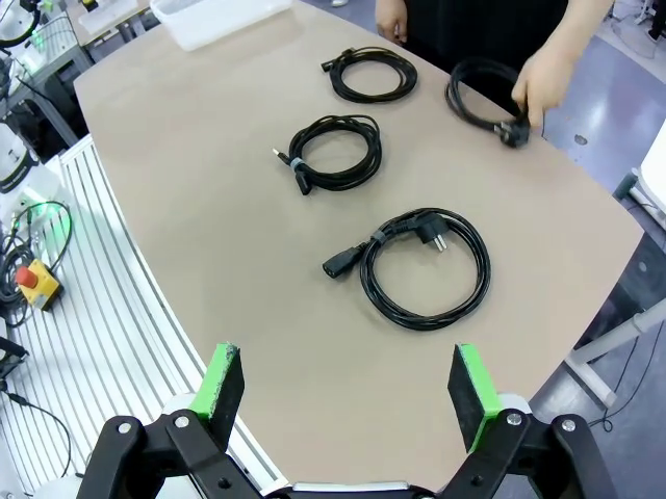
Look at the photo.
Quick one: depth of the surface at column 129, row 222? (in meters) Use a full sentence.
Measured from the camera, the surface at column 129, row 222 is 0.526 m away.

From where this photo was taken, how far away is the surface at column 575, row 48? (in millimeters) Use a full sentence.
Measured from the camera, the surface at column 575, row 48 is 414 mm away.

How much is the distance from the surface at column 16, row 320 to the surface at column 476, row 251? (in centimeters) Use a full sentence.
distance from the surface at column 16, row 320 to the surface at column 476, row 251 is roughly 92.9 cm

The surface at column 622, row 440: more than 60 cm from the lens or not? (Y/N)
Y

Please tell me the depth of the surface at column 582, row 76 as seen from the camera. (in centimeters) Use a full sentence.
The camera sees the surface at column 582, row 76 at a depth of 187.0 cm.

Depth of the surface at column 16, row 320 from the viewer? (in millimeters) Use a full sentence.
Relative to the camera, the surface at column 16, row 320 sits at a depth of 628 mm.

